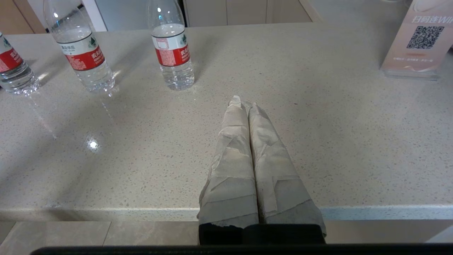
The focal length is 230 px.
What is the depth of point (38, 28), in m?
2.599
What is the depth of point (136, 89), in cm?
48.8
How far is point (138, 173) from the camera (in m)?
0.337
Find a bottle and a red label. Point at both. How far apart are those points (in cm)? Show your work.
Bottle: pixel (165, 18), depth ~ 38.7 cm
Red label: pixel (89, 60), depth ~ 43.2 cm
Difference across the image ~ 16.9 cm
Depth difference = 43.2 - 38.7 = 4.5 cm
Distance = sqrt(difference across the image**2 + depth difference**2) = sqrt(16.9**2 + 4.5**2) = 17.5 cm
